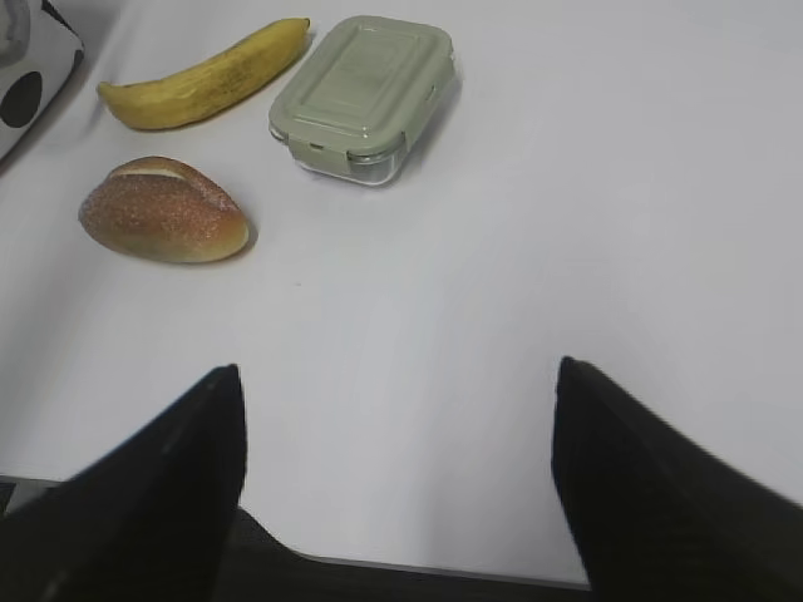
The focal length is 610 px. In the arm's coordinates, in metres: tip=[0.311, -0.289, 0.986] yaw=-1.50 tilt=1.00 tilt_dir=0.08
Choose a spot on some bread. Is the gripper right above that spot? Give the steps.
Bread: at (164, 210)
Going straight down, the gripper lands at: (398, 573)
Offset right in the image ≈ -0.145 m
Offset up in the image ≈ 0.207 m
Image right, in the arm's axes = (cos(yaw), sin(yaw)) = (cos(-1.50), sin(-1.50)) = (0.071, -0.997)
Image up, in the arm's axes = (-sin(yaw), cos(yaw)) = (0.997, 0.071)
Move = offset right × image right + offset up × image up = -0.145 × (0.071, -0.997) + 0.207 × (0.997, 0.071) = (0.196, 0.159) m
Target = tip + move = (0.311, -0.289) + (0.196, 0.159) = (0.507, -0.130) m
Distance to move = √(0.196² + 0.159²) = 0.252 m
Lined up (within 0.02 m)? 0.252 ≥ 0.02, so no
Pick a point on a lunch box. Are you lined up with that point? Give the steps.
Lunch box: at (363, 94)
Going straight down, the gripper lands at: (398, 573)
Offset right in the image ≈ -0.021 m
Offset up in the image ≈ 0.296 m
Image right, in the arm's axes = (cos(yaw), sin(yaw)) = (cos(-1.50), sin(-1.50)) = (0.071, -0.997)
Image up, in the arm's axes = (-sin(yaw), cos(yaw)) = (0.997, 0.071)
Move = offset right × image right + offset up × image up = -0.021 × (0.071, -0.997) + 0.296 × (0.997, 0.071) = (0.294, 0.042) m
Target = tip + move = (0.311, -0.289) + (0.294, 0.042) = (0.605, -0.247) m
Distance to move = √(0.294² + 0.042²) = 0.297 m
Lined up (within 0.02 m)? 0.297 ≥ 0.02, so no
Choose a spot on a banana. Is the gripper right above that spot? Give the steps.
Banana: at (200, 82)
Going straight down, the gripper lands at: (398, 573)
Offset right in the image ≈ -0.154 m
Offset up in the image ≈ 0.360 m
Image right, in the arm's axes = (cos(yaw), sin(yaw)) = (cos(-1.50), sin(-1.50)) = (0.071, -0.997)
Image up, in the arm's axes = (-sin(yaw), cos(yaw)) = (0.997, 0.071)
Move = offset right × image right + offset up × image up = -0.154 × (0.071, -0.997) + 0.360 × (0.997, 0.071) = (0.348, 0.179) m
Target = tip + move = (0.311, -0.289) + (0.348, 0.179) = (0.659, -0.110) m
Distance to move = √(0.348² + 0.179²) = 0.391 m
Lined up (within 0.02 m)? 0.391 ≥ 0.02, so no
